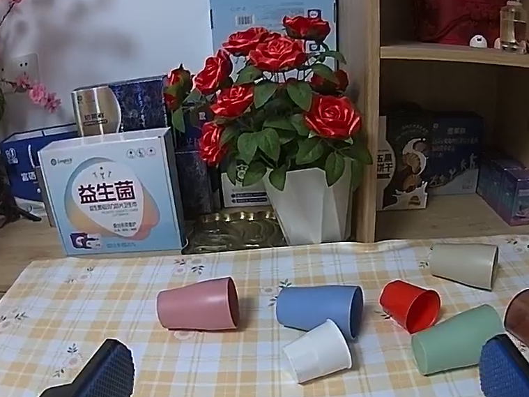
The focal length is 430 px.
Width-wise, the white cup located at (320,352) comes in at 7 cm.
The camera's distance to the boxed product located at (111,185) comes out to 77 cm.
In camera coordinates, the beige cup located at (471,264) has a depth of 62 cm.
